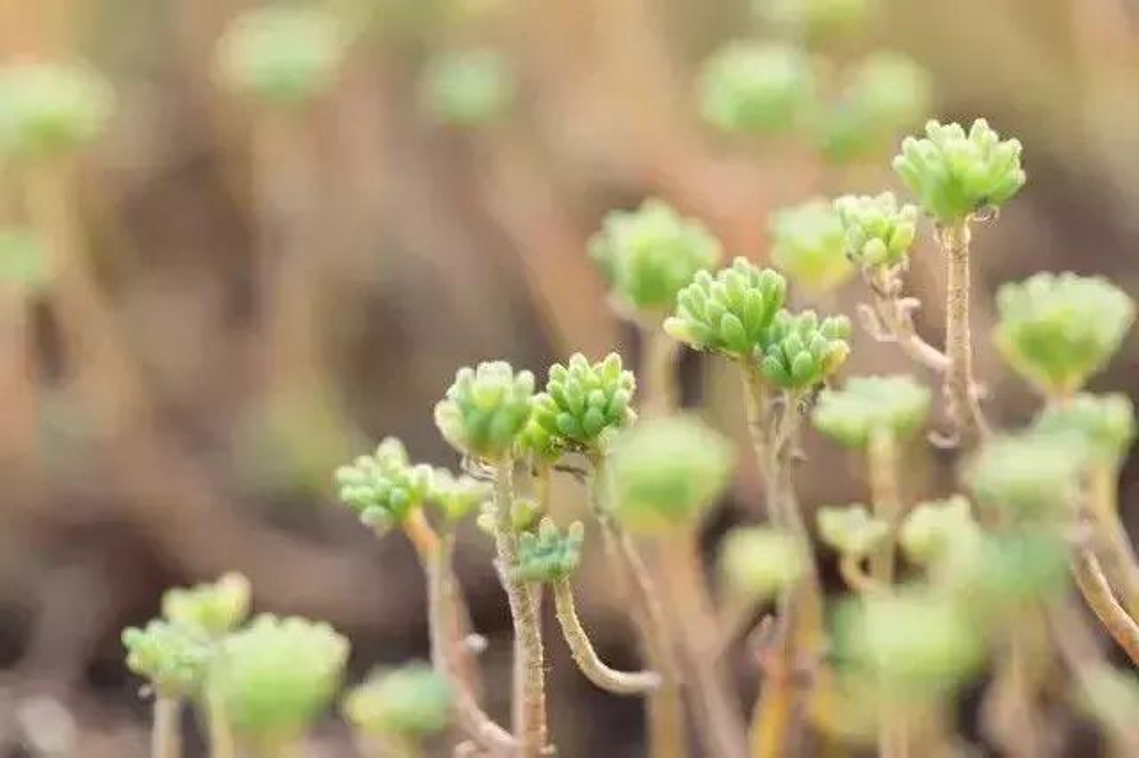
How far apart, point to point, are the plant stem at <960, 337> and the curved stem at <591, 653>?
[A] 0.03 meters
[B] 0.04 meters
[B] 0.04 meters
